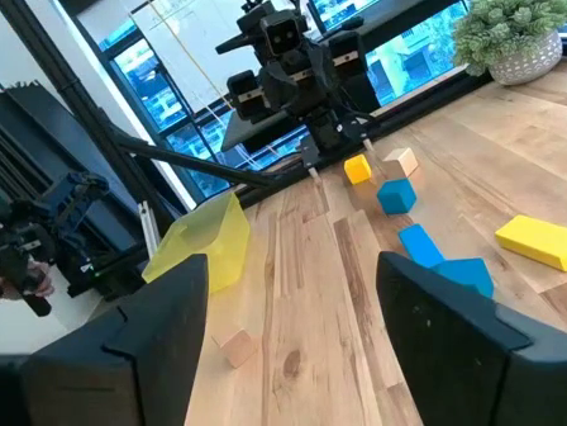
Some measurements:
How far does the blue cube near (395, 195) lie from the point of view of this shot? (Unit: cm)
46.9 cm.
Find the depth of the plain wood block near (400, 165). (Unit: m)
0.545 m.
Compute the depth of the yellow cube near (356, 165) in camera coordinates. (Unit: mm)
611 mm.
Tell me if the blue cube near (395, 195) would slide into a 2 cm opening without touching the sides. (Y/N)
N.
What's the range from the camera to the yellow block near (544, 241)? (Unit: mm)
308 mm.
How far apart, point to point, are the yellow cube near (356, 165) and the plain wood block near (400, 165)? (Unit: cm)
7.9 cm.
